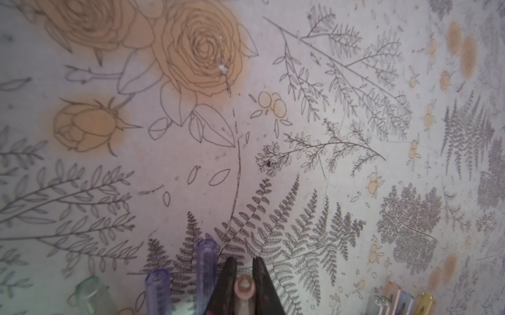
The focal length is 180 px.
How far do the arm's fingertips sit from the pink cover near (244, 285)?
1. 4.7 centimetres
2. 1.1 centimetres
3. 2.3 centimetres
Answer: 3. 2.3 centimetres
